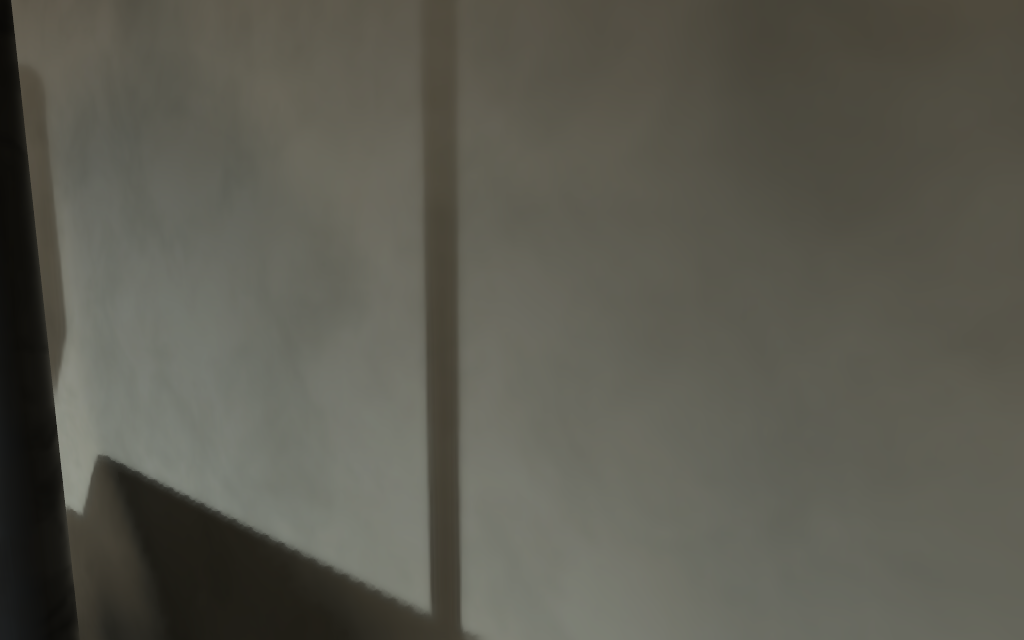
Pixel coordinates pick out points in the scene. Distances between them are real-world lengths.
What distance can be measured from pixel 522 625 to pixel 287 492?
0.334 metres

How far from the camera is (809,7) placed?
0.376 m

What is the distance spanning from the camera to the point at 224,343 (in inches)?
30.54

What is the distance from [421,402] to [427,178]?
0.686ft

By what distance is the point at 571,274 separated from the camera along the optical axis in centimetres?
49.0

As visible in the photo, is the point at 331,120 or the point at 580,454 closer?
the point at 580,454

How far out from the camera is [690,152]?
0.426 meters

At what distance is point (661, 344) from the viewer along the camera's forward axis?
455 mm

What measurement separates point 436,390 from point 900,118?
16.23 inches

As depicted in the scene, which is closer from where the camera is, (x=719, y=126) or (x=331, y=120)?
(x=719, y=126)

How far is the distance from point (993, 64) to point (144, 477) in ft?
3.537

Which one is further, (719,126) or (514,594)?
(514,594)

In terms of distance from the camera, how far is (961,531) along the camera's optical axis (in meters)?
0.365

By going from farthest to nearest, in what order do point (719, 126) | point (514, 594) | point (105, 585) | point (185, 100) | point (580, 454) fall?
1. point (105, 585)
2. point (185, 100)
3. point (514, 594)
4. point (580, 454)
5. point (719, 126)

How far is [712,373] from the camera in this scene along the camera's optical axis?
1.431 feet

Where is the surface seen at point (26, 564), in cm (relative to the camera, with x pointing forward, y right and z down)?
(29.2, -22.6, 11.4)

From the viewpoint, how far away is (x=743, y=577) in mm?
441

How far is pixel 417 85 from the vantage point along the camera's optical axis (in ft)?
1.816

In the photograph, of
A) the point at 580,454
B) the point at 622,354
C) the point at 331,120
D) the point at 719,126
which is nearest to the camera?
the point at 719,126

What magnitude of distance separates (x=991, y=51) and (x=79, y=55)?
1066 millimetres

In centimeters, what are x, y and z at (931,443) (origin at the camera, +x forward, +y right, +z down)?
(36.8, 24.7, 7.3)

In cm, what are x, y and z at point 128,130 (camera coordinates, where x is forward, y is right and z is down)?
(84.4, -51.7, -25.6)

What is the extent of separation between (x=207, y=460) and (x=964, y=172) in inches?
33.81
